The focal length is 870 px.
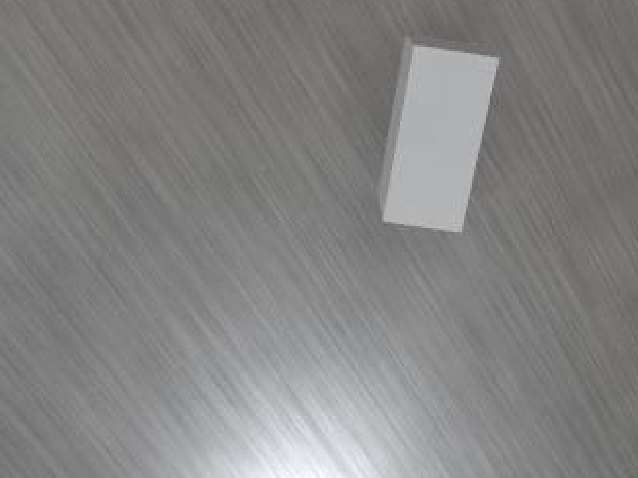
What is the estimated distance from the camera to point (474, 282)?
45.7cm

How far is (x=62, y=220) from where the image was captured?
0.450 meters

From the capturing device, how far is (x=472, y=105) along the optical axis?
0.381 meters

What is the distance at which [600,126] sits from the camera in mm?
430

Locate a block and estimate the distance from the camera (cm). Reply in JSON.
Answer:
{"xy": [435, 132], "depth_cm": 38.5}

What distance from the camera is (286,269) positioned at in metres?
0.457

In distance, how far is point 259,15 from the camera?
1.366 feet

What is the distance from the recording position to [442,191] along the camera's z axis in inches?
15.49

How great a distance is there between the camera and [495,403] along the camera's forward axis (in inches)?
18.90
